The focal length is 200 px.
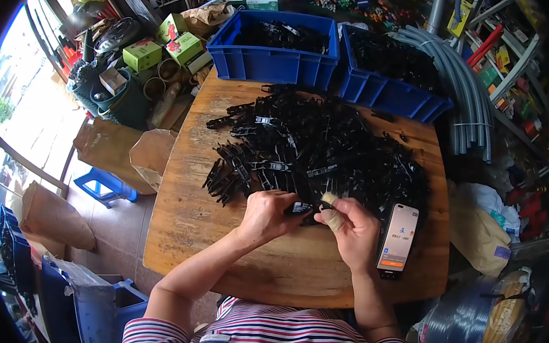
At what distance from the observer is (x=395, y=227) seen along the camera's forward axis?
1.114 ft

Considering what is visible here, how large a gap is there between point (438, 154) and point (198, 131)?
689 mm

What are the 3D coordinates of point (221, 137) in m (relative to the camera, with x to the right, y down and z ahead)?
(-0.125, -0.079, 0.458)

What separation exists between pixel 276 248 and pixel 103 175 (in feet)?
4.236

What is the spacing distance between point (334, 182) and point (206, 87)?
440 millimetres

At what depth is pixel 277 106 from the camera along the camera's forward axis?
46.9 centimetres

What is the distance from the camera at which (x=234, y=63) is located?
1.535 ft

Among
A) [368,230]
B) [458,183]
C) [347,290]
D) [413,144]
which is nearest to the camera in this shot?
[368,230]

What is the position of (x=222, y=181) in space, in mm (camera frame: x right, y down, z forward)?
(-108, 22, 407)

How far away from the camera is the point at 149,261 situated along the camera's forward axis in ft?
1.123

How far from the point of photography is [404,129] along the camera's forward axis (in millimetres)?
479

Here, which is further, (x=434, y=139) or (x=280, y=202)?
(x=434, y=139)

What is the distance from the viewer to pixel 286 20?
1.708 feet

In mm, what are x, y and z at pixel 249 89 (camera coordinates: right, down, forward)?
(-70, -228, 519)

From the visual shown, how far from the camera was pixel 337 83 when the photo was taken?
50.7cm

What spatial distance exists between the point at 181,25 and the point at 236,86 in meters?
1.089

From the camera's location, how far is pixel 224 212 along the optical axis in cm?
39.1

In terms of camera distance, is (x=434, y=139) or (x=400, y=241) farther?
(x=434, y=139)

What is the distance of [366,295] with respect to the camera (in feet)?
0.820

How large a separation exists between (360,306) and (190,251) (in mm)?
342

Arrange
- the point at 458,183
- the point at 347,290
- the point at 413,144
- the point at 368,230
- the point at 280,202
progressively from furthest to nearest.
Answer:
1. the point at 458,183
2. the point at 413,144
3. the point at 347,290
4. the point at 280,202
5. the point at 368,230

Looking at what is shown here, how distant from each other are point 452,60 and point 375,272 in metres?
0.880
